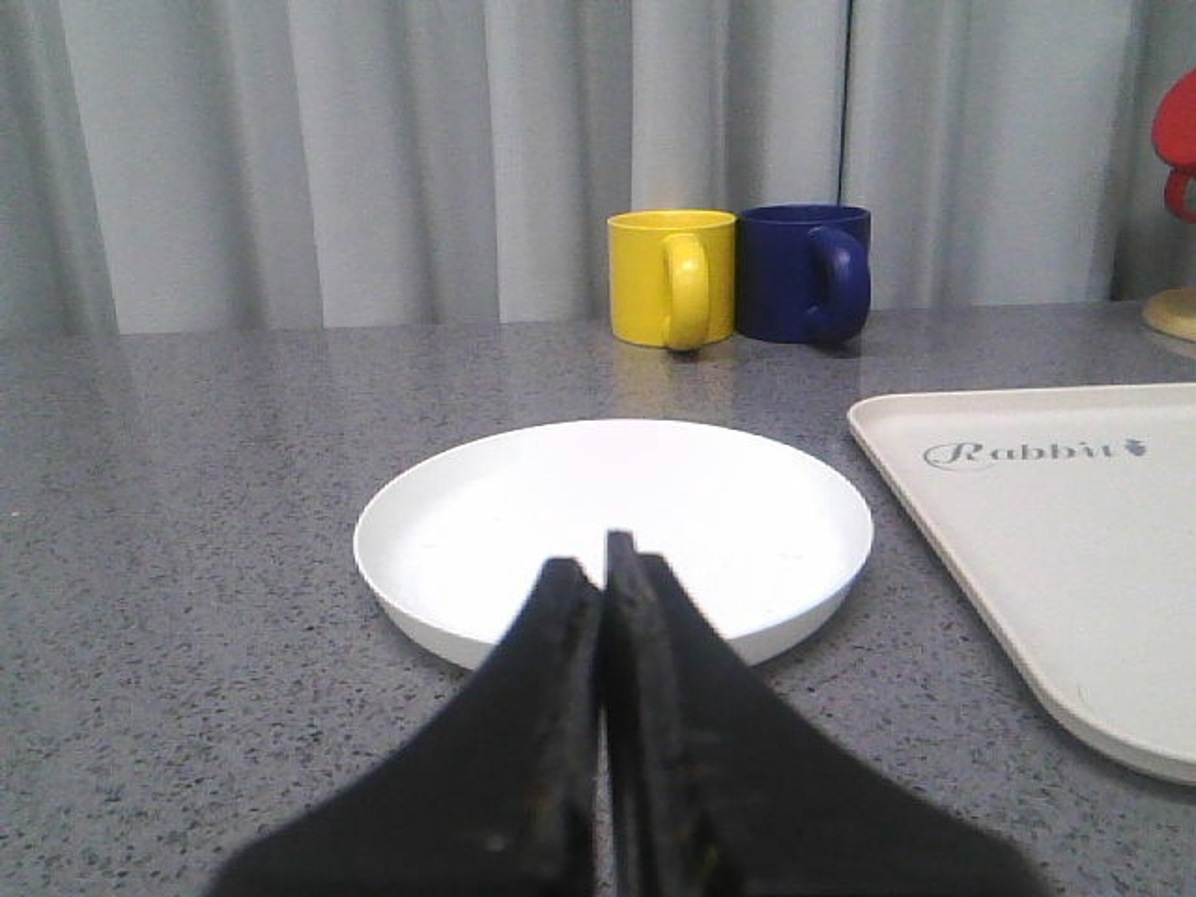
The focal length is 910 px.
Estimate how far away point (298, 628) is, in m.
0.31
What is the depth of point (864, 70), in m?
0.64
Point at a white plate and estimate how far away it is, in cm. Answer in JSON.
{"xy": [617, 514], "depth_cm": 38.0}
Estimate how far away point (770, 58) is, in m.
0.65
